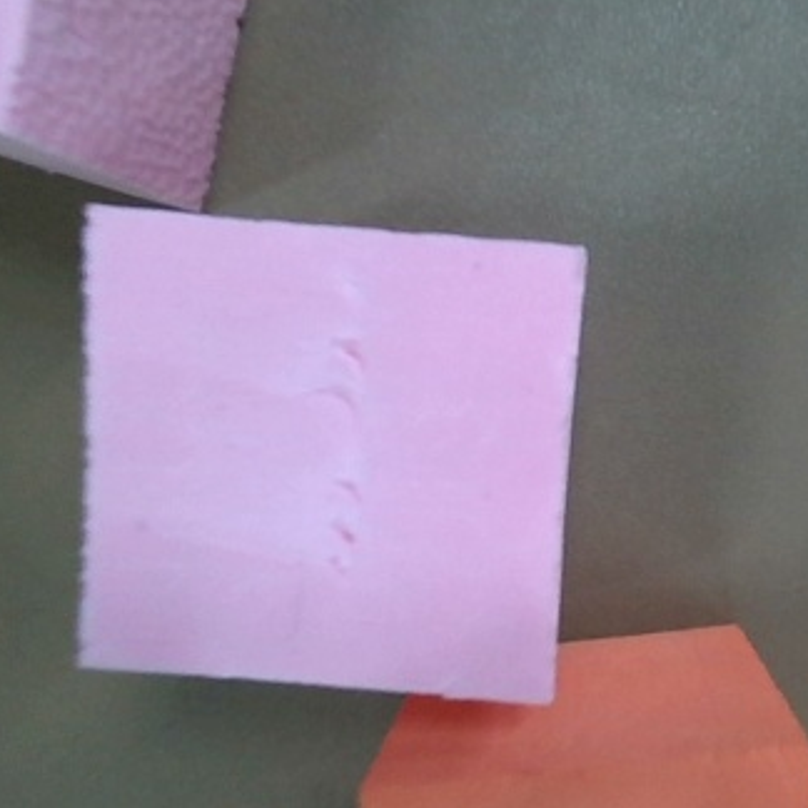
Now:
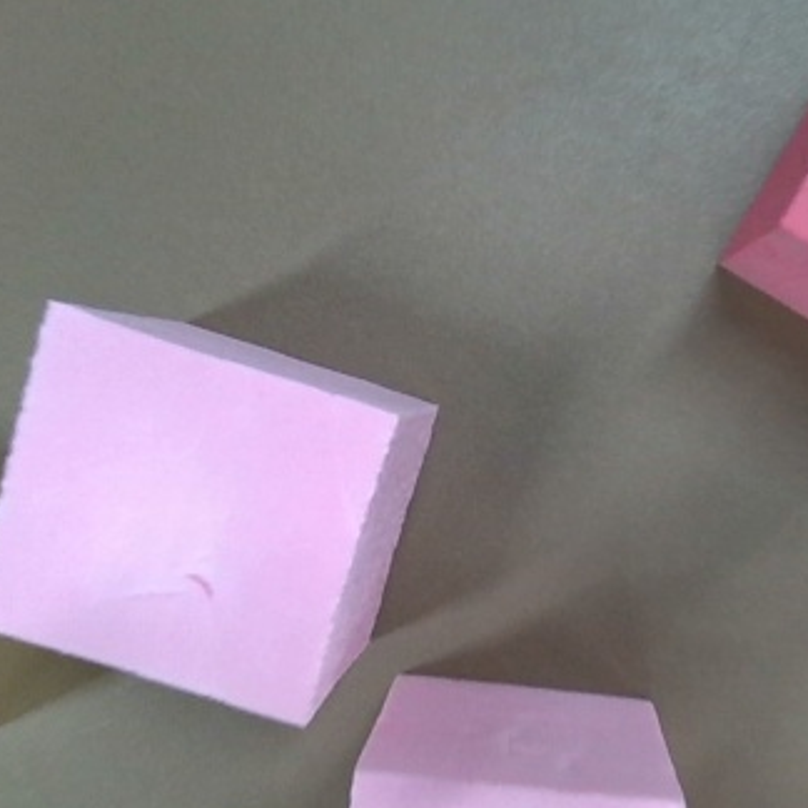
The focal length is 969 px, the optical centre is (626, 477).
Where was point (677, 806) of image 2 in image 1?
[574, 255]
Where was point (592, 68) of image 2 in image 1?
out of view
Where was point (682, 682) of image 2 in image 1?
[624, 259]
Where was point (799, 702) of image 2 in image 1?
[784, 284]
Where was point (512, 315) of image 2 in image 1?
out of view
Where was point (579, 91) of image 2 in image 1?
out of view
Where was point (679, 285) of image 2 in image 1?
out of view
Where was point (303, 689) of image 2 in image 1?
[1, 76]
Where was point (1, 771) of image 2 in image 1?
out of view
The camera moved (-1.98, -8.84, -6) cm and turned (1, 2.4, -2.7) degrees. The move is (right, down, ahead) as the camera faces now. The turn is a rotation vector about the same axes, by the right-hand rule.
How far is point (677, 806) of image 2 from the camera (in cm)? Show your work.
Same point in image 1: (574, 255)
Lens distortion: small
Corrected for the turn = (574, 255) rotated by (-1, -2.4, 2.7) degrees = (544, 269)
Disparity in y = 269 - 806 = -537 px
Pixels from centre = 269 - 477 = -208 px
Depth = (focal length × move down - pixels from centre × move ahead) / disparity = (969 × (-8.84) - (-208) × (-6)) / (-537) = (-8565.96 - 1248) / (-537) = -9813.96 / (-537) = 18.3 cm
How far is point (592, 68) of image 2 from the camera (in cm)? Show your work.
Same point in image 1: out of view, so can't triangulate
Depth by eye ≈ 22.4 cm
